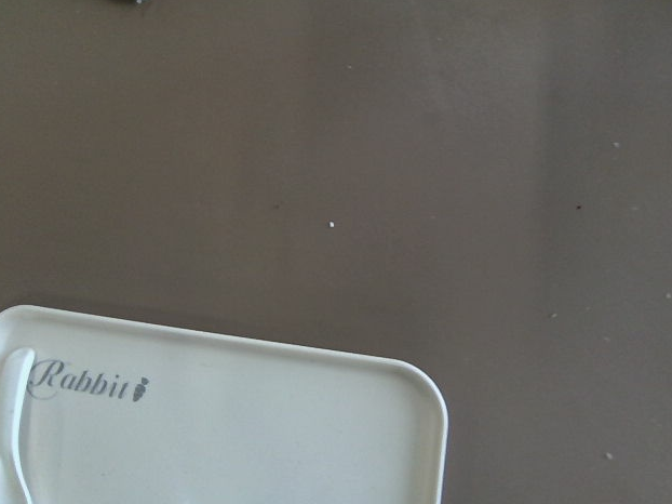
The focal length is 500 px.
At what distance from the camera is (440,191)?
30.9 centimetres

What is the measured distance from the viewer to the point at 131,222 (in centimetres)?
33.5

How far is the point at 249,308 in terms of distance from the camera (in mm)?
321

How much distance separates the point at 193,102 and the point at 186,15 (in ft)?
0.198

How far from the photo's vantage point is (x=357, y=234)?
314 millimetres

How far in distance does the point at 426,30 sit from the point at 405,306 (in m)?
0.174

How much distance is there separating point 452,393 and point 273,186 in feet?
0.557

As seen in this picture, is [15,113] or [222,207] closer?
[222,207]

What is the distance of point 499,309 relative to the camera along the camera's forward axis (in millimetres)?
300

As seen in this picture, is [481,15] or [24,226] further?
[24,226]

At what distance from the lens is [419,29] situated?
0.316 metres

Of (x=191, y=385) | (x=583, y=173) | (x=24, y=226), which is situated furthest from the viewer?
(x=24, y=226)

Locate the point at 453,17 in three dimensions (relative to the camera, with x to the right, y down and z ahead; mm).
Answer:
(74, -147, 314)

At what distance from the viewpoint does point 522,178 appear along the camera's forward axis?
30.3cm

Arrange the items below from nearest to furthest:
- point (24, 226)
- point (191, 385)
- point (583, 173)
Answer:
point (583, 173) < point (191, 385) < point (24, 226)

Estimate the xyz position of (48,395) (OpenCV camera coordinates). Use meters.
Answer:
(-0.192, 0.096, 0.332)

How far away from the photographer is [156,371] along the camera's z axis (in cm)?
32.3

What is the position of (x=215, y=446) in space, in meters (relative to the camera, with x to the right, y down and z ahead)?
(-0.076, 0.123, 0.316)

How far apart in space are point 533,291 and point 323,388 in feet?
0.458

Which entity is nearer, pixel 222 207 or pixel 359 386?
pixel 359 386

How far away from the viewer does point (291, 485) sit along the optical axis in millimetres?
308

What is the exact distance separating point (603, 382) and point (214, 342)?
0.234 m

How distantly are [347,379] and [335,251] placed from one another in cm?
7.9
